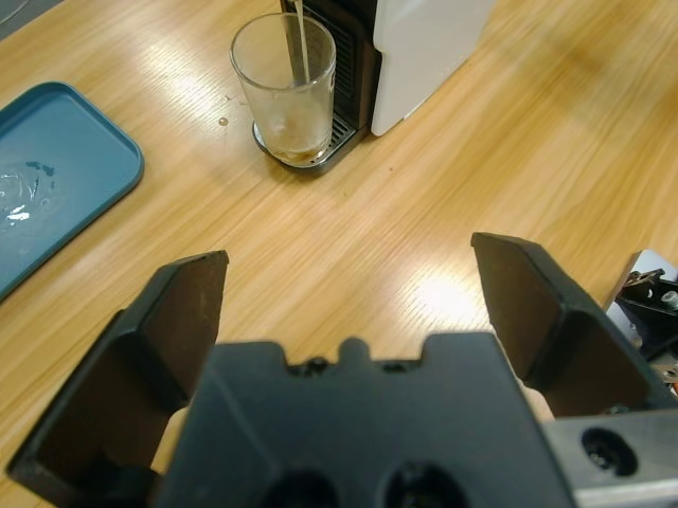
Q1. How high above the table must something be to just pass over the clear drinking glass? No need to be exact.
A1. 10 cm

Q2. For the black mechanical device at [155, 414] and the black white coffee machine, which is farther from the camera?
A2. the black white coffee machine

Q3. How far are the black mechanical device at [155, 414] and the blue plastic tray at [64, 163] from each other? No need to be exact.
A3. 34 cm

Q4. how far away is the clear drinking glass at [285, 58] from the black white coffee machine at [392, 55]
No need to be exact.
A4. 9 cm

